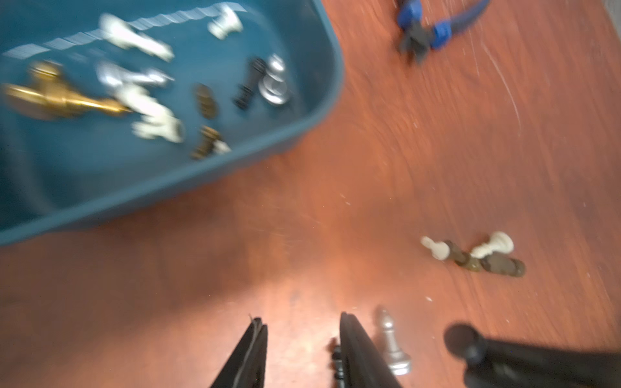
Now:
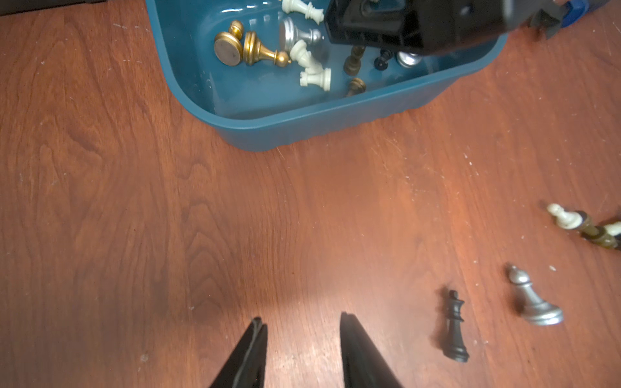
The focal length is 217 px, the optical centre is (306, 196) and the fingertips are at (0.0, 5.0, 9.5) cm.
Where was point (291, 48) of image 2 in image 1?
[122, 96]
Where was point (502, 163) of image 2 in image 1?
[380, 198]
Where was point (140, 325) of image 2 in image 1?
out of view
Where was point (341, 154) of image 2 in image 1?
[200, 213]
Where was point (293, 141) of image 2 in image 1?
[138, 209]
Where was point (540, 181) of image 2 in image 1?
[417, 211]
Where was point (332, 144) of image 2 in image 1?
[188, 202]
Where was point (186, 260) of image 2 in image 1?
out of view
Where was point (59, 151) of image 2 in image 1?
out of view
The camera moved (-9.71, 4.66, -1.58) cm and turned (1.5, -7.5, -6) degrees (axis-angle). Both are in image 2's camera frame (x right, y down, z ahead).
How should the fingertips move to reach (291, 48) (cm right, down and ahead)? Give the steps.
In image 1: (122, 96)
Lens distortion: small
Corrected for the turn = (122, 96) rotated by (-1.5, 7.5, 6) degrees = (177, 96)
Shift in x = 177 - 291 = -114 px
Pixels from centre = 177 - 306 = -129 px
Depth = (focal length × move right - pixels from centre × move ahead) / shift = (217 × (-9.71) - (-129) × (-1.58)) / (-114) = (-2107.07 - 203.82) / (-114) = -2310.89 / (-114) = 20.3 cm
Right of the camera ≈ -1.5 cm
Down from the camera ≈ -12.9 cm
Offset = (right, down, depth) - fingertips = (-1.5, -12.9, 20.3) - (0.0, 5.0, 9.5) = (-1.5, -17.9, 10.8) cm
Would closing now pinch that exact spot? no
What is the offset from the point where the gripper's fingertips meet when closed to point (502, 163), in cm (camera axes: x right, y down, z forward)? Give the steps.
In image 1: (380, 198)
Lens distortion: small
Corrected for the turn = (380, 198) rotated by (-1.5, 7.5, 6) degrees = (412, 214)
Shift in x = 412 - 502 = -90 px
Pixels from centre = 412 - 306 = 106 px
Depth = (focal length × move right - pixels from centre × move ahead) / shift = (217 × (-9.71) - 106 × (-1.58)) / (-90) = (-2107.07 - (-167.48)) / (-90) = -1939.59 / (-90) = 21.6 cm
Right of the camera ≈ 19.5 cm
Down from the camera ≈ -3.1 cm
Offset = (right, down, depth) - fingertips = (19.5, -3.1, 21.6) - (0.0, 5.0, 9.5) = (19.5, -8.1, 12.1) cm
Would closing now pinch that exact spot? no
